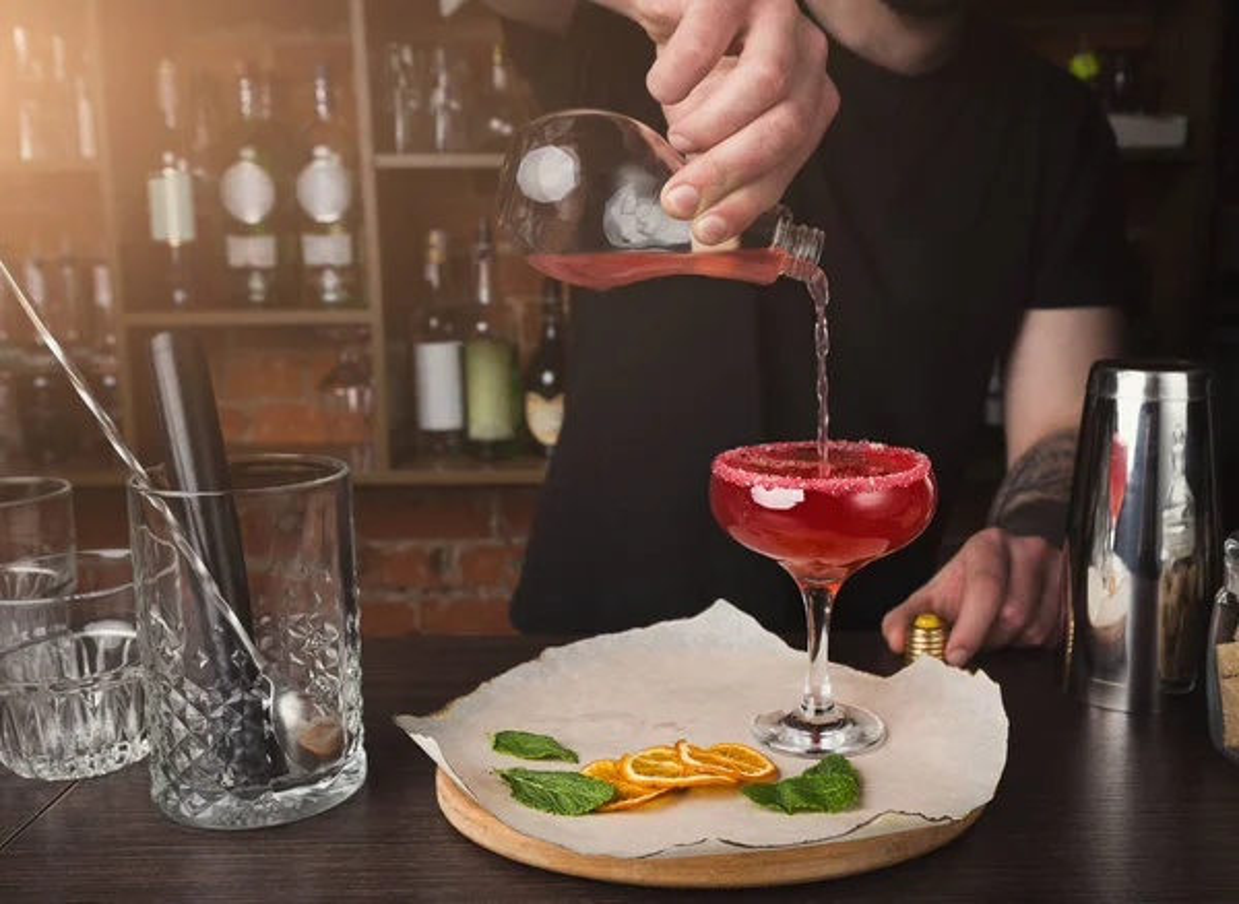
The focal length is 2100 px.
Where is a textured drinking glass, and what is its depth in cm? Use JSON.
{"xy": [288, 634], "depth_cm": 95.3}
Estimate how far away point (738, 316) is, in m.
1.555
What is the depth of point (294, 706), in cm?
94.2
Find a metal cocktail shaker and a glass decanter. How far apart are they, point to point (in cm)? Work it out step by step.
Metal cocktail shaker: pixel (1142, 535), depth: about 106.9 cm
Glass decanter: pixel (622, 209), depth: about 103.9 cm
Difference across the image: about 31.0 cm
Depth difference = 106.9 - 103.9 = 3.0 cm
Straight-line distance = sqrt(difference across the image^2 + depth difference^2) = sqrt(31.0^2 + 3.0^2) = 31.1 cm
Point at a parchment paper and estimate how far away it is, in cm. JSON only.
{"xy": [715, 711], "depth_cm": 104.2}
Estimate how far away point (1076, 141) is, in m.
1.582
